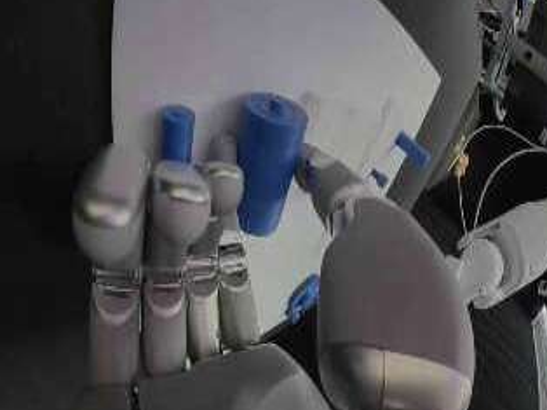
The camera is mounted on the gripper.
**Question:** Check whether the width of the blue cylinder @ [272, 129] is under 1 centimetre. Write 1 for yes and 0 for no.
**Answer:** 0

